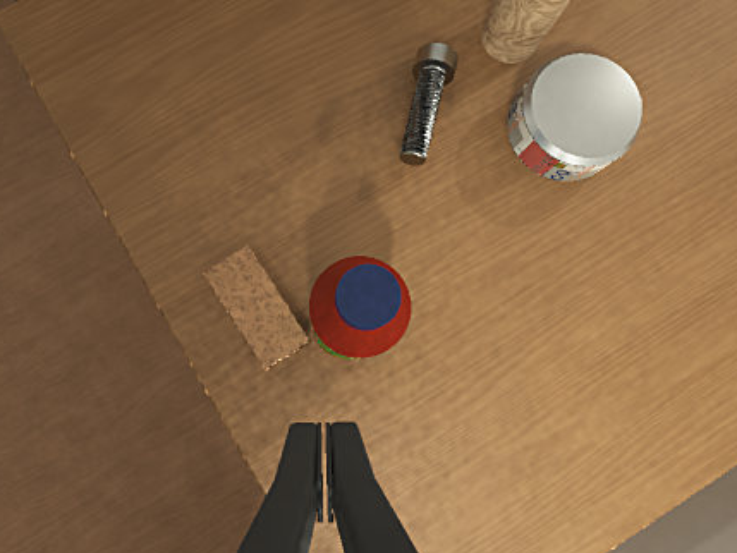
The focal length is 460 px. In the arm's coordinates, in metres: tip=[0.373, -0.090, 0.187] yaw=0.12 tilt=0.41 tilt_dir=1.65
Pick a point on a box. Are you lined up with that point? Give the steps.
Box: pixel (256, 308)
Where the gripper would land: (317, 390)
Error right in the picture ≈ -0.040 m
Error up in the picture ≈ 0.057 m
Picture right, in the arm's axes = (cos(yaw), sin(yaw)) = (cos(0.12), sin(0.12)) = (0.993, 0.120)
Picture up, in the arm's axes = (-sin(yaw), cos(yaw)) = (-0.120, 0.993)
Move = error right · picture right + error up · picture up = -0.040 · (0.993, 0.120) + 0.057 · (-0.120, 0.993) = (-0.047, 0.052) m
New position = tip + move = (0.373, -0.090) + (-0.047, 0.052) = (0.326, -0.038) m
Distance to move = √((-0.047)² + 0.052²) = 0.070 m
Lined up (within 0.02 m)? 0.070 ≥ 0.02, so no
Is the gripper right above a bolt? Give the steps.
Bolt: pixel (430, 78)
Where the gripper would land: (317, 390)
Error right in the picture ≈ 0.085 m
Error up in the picture ≈ 0.220 m
Picture right, in the arm's axes = (cos(yaw), sin(yaw)) = (cos(0.12), sin(0.12)) = (0.993, 0.120)
Picture up, in the arm's axes = (-sin(yaw), cos(yaw)) = (-0.120, 0.993)
Move = error right · picture right + error up · picture up = 0.085 · (0.993, 0.120) + 0.220 · (-0.120, 0.993) = (0.058, 0.229) m
New position = tip + move = (0.373, -0.090) + (0.058, 0.229) = (0.431, 0.139) m
Distance to move = √(0.058² + 0.229²) = 0.236 m
Lined up (within 0.02 m)? 0.236 ≥ 0.02, so no
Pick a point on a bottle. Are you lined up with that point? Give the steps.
Bottle: pixel (359, 308)
Where the gripper would land: (317, 390)
Error right in the picture ≈ 0.019 m
Error up in the picture ≈ 0.044 m
Picture right, in the arm's axes = (cos(yaw), sin(yaw)) = (cos(0.12), sin(0.12)) = (0.993, 0.120)
Picture up, in the arm's axes = (-sin(yaw), cos(yaw)) = (-0.120, 0.993)
Move = error right · picture right + error up · picture up = 0.019 · (0.993, 0.120) + 0.044 · (-0.120, 0.993) = (0.014, 0.046) m
New position = tip + move = (0.373, -0.090) + (0.014, 0.046) = (0.387, -0.044) m
Distance to move = √(0.014² + 0.046²) = 0.048 m
Lined up (within 0.02 m)? 0.048 ≥ 0.02, so no
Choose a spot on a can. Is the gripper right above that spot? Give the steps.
Can: pixel (574, 117)
Where the gripper would land: (317, 390)
Error right in the picture ≈ 0.180 m
Error up in the picture ≈ 0.184 m
Picture right, in the arm's axes = (cos(yaw), sin(yaw)) = (cos(0.12), sin(0.12)) = (0.993, 0.120)
Picture up, in the arm's axes = (-sin(yaw), cos(yaw)) = (-0.120, 0.993)
Move = error right · picture right + error up · picture up = 0.180 · (0.993, 0.120) + 0.184 · (-0.120, 0.993) = (0.157, 0.204) m
New position = tip + move = (0.373, -0.090) + (0.157, 0.204) = (0.530, 0.114) m
Distance to move = √(0.157² + 0.204²) = 0.257 m
Lined up (within 0.02 m)? 0.257 ≥ 0.02, so no
